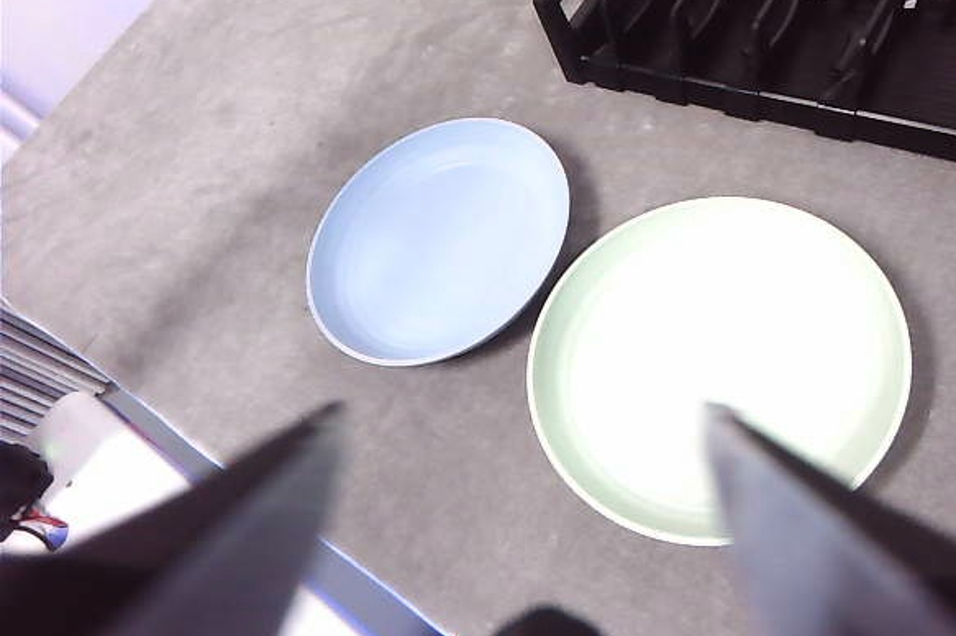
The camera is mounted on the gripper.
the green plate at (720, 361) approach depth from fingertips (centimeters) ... 25.3
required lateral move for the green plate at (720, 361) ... right
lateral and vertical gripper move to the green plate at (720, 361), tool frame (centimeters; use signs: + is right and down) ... [10.3, 12.2]
